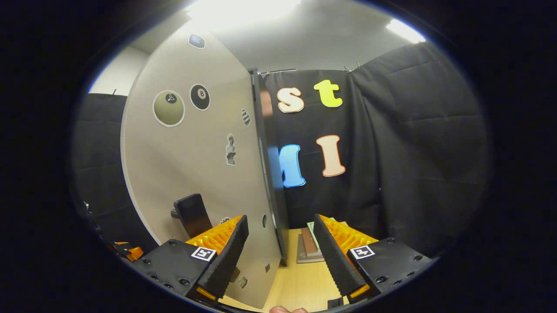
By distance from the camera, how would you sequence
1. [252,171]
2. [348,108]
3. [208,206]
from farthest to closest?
1. [348,108]
2. [252,171]
3. [208,206]

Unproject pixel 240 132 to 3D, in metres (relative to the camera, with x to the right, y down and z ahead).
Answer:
(-0.085, -0.067, 0.292)

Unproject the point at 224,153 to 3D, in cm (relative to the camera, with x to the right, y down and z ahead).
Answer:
(-9.5, -1.2, 22.7)

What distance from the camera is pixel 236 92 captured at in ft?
0.913

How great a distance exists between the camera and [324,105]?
875 mm

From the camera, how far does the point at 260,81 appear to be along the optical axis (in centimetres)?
39.5

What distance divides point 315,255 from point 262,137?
647mm

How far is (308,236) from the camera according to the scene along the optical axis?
63.9 cm

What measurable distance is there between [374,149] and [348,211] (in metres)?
0.515

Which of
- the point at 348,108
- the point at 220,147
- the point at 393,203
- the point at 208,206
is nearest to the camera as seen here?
the point at 208,206

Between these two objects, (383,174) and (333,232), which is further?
(383,174)

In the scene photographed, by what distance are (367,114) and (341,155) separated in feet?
1.257

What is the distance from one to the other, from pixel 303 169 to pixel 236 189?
653mm

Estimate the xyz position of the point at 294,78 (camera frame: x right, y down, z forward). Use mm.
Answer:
(122, -714, 898)

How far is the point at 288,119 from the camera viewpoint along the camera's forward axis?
2.854 ft

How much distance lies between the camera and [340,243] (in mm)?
82

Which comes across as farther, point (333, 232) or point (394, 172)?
point (394, 172)

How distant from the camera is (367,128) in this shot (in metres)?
0.772

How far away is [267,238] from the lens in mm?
356

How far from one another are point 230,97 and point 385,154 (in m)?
0.866

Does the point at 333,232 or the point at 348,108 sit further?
the point at 348,108

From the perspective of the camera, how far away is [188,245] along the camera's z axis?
62mm

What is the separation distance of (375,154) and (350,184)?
0.283 metres
